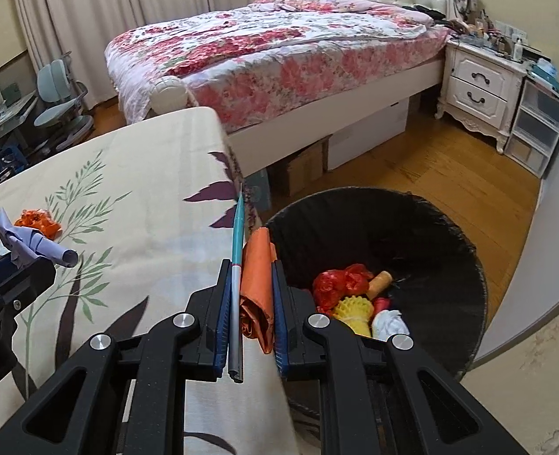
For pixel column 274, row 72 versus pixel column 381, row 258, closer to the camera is pixel column 381, row 258.
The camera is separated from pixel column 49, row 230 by 21.3 centimeters.
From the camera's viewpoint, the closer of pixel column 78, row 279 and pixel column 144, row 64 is pixel column 78, row 279.
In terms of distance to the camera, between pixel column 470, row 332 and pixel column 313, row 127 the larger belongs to pixel column 313, row 127.
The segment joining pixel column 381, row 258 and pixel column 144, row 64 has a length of 83.1 centimeters.
